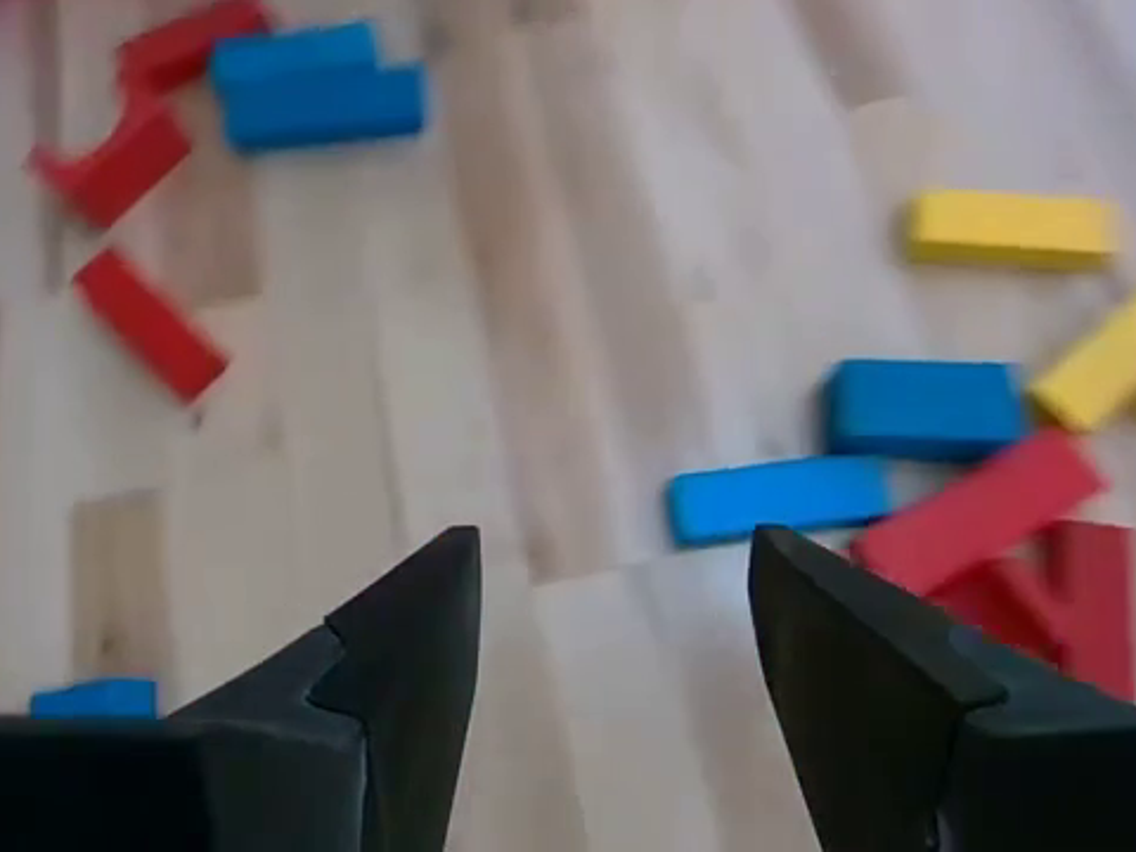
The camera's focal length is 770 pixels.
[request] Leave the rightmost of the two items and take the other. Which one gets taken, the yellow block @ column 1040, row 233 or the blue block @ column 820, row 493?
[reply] the blue block
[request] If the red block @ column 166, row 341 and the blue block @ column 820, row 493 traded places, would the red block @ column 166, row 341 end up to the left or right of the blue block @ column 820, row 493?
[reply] right
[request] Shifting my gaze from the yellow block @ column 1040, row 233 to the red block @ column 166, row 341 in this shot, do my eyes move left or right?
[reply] left
